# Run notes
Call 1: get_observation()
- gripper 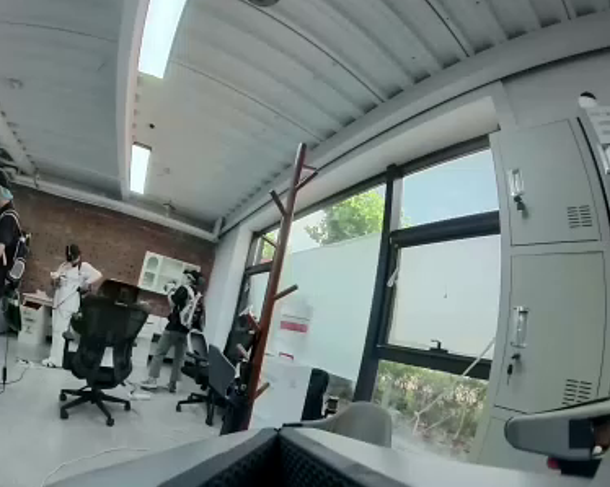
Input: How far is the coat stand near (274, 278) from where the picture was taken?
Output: roughly 76 cm
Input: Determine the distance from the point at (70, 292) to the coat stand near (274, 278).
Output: roughly 293 cm
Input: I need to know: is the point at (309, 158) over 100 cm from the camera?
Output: yes
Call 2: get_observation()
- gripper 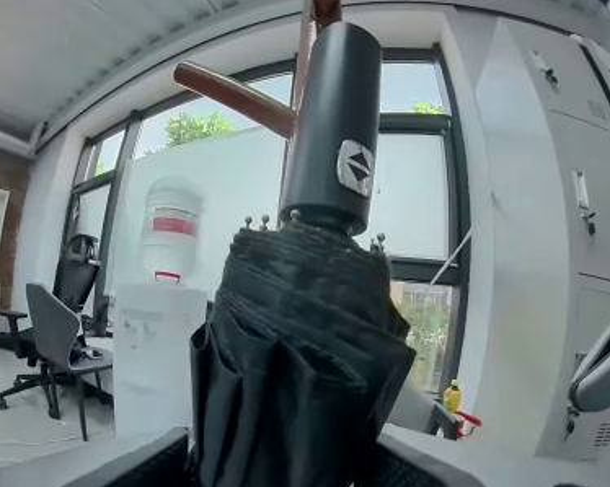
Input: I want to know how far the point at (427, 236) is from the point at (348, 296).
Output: roughly 131 cm
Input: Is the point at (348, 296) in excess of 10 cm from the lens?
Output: no
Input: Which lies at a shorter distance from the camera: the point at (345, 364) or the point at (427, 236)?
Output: the point at (345, 364)
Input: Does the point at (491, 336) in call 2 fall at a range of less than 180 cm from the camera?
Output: yes
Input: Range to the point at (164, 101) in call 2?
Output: roughly 210 cm
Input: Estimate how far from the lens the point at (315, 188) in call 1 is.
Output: roughly 275 cm
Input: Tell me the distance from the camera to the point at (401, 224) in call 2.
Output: roughly 127 cm
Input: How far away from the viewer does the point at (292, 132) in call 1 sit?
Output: roughly 247 cm
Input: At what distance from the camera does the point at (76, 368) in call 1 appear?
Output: roughly 118 cm
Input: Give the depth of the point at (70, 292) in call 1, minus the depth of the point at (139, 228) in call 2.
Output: 31 cm
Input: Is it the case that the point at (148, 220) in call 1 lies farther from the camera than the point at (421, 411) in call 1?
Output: yes
